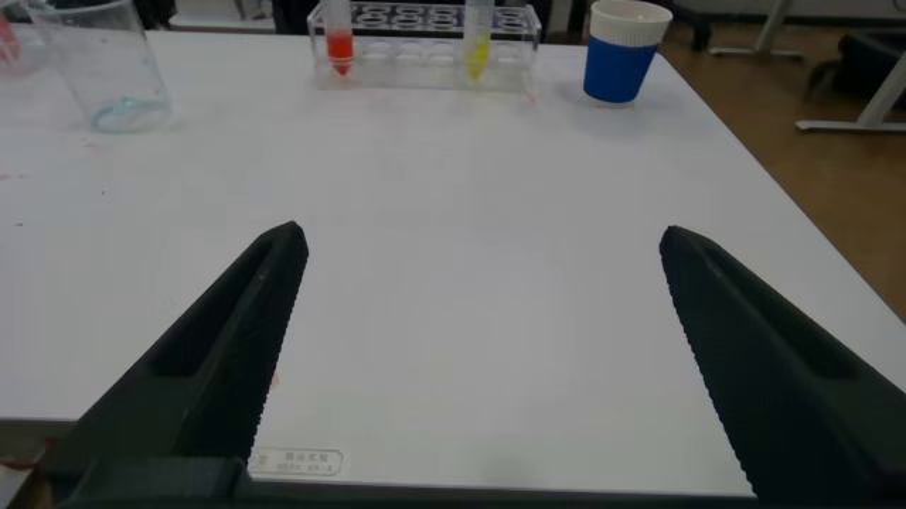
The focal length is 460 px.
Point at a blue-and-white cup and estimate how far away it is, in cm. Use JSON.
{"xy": [630, 21], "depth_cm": 42.6}
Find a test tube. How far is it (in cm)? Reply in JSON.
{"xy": [337, 44], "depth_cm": 48.6}
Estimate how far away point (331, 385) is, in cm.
24.3
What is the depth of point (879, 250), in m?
1.444
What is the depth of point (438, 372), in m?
0.251
